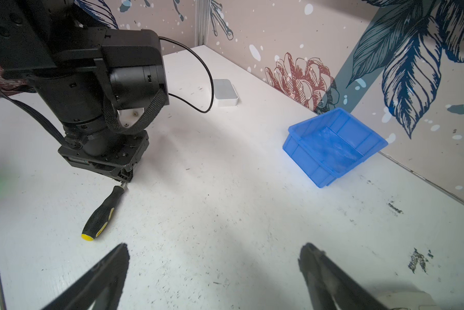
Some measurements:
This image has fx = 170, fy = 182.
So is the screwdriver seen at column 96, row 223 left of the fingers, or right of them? Left, that's it.
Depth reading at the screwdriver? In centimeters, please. 26 centimetres, roughly.
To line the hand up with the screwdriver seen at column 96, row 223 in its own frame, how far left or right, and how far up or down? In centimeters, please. You'd move 18 centimetres to the left and 11 centimetres down.
